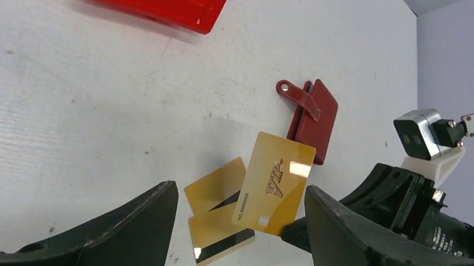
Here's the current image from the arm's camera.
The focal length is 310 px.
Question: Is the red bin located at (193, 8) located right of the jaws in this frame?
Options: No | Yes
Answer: No

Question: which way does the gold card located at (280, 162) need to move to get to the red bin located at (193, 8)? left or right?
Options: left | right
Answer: left

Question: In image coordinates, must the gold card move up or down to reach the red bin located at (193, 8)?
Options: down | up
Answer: up

